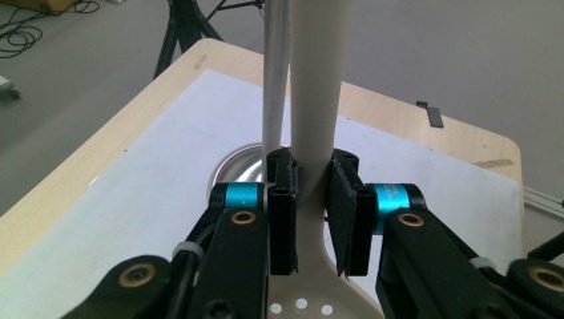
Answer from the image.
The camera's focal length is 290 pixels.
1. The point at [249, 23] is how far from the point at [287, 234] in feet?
5.9
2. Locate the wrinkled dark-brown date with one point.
not in this picture
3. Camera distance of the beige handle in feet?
0.3
